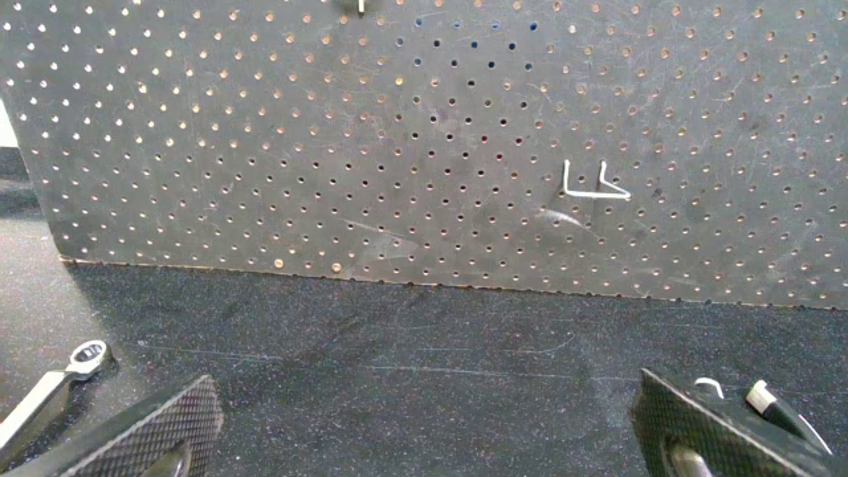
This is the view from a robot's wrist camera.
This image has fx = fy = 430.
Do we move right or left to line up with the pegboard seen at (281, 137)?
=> The pegboard seen at (281, 137)? left.
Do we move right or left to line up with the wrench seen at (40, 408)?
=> The wrench seen at (40, 408)? left.
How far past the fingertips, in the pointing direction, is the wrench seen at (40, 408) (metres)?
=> It's 0.095 metres.
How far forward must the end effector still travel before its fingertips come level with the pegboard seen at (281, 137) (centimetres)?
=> Approximately 25.7 centimetres.
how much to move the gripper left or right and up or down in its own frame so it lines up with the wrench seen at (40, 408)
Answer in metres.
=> Move the gripper 0.228 metres left and 0.127 metres down.
